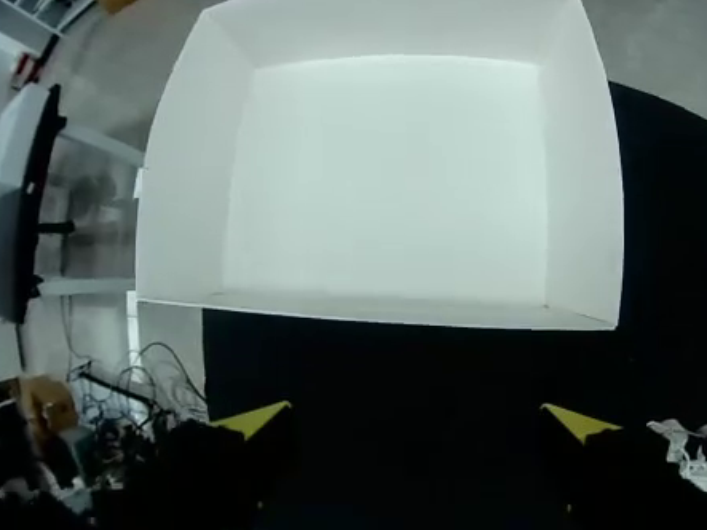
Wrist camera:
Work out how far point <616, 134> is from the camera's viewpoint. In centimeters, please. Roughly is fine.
About 17 centimeters from the camera.
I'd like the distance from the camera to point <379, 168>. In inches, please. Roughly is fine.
That's 14 inches.
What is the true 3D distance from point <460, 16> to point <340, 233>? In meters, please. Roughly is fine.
I get 0.28 meters.
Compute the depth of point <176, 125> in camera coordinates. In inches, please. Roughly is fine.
11 inches.
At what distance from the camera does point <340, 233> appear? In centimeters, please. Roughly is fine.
About 36 centimeters.
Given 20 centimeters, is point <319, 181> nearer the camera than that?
No
